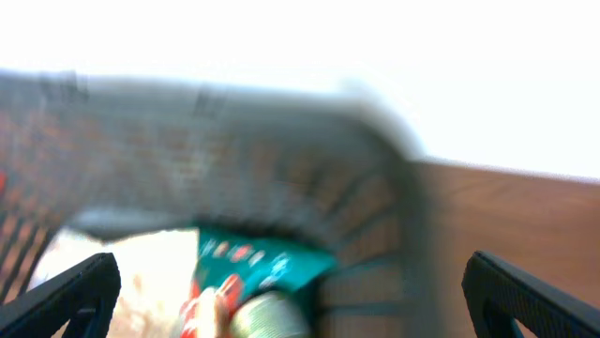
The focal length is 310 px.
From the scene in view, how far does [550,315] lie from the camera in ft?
0.21

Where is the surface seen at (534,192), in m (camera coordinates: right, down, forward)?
(0.422, 0.045, 0.535)

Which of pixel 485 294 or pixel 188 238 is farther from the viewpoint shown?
pixel 188 238

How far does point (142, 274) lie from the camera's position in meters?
0.36

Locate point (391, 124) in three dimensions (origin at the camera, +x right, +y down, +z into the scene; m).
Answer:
(0.151, -0.070, 0.488)

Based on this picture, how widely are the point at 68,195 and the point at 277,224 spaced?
299 millimetres

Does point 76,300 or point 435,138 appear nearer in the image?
point 76,300

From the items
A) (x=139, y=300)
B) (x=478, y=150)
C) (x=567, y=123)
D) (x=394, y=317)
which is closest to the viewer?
(x=394, y=317)

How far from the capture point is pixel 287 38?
35.7 centimetres

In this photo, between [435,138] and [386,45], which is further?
[435,138]

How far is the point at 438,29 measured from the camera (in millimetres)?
325

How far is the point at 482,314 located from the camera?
0.09 meters

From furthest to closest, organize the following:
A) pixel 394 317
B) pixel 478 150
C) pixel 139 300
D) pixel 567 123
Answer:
pixel 478 150 > pixel 567 123 > pixel 139 300 > pixel 394 317

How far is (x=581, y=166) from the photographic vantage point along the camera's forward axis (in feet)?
1.77

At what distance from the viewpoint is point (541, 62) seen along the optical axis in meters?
0.35

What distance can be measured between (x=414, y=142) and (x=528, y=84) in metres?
0.18

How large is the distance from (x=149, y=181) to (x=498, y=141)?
546 millimetres

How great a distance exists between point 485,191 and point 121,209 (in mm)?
580

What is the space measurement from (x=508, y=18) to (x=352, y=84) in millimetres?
180

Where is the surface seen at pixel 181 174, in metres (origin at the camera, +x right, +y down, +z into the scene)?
(-0.159, 0.009, 0.416)

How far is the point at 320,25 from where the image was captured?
13.28 inches

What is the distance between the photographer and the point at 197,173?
416mm

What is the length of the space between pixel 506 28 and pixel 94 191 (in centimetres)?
54.4
